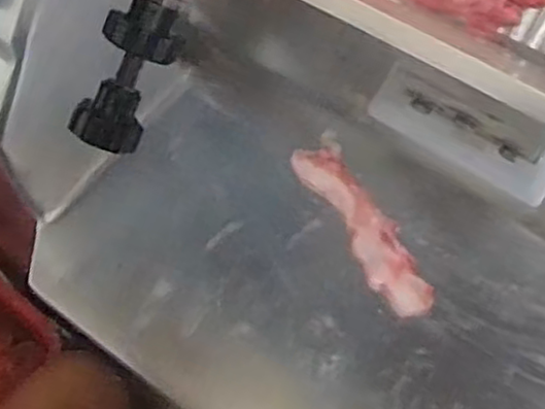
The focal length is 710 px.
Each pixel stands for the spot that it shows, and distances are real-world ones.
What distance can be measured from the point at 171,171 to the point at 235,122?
0.198ft

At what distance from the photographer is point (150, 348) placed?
0.440m

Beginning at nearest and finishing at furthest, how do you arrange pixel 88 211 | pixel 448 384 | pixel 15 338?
1. pixel 448 384
2. pixel 88 211
3. pixel 15 338

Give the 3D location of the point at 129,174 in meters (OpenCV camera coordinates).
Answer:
(-0.100, -0.021, 0.493)

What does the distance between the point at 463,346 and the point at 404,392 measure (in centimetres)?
4.7

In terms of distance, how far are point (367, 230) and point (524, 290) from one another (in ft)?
0.341

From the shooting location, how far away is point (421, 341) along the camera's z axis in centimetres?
43.8

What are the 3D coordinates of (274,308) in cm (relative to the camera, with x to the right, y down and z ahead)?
(0.1, 6.6, 45.3)

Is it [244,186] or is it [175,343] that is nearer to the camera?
[175,343]

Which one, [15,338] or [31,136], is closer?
[31,136]

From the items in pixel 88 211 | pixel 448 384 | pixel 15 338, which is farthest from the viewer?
pixel 15 338

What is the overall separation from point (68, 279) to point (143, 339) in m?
0.065

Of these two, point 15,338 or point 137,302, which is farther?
point 15,338

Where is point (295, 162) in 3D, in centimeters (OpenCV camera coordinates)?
(1.6, -2.9, 49.8)

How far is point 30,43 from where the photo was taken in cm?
38.6

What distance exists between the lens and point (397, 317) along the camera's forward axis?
0.444 metres

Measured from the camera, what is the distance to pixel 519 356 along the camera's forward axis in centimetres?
43.8

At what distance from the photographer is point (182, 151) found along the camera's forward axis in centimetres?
50.2

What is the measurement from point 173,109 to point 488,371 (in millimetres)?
275

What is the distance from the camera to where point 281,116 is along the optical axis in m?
0.519

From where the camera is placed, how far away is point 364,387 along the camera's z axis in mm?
427

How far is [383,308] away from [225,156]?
152mm

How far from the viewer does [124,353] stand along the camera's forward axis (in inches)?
17.35
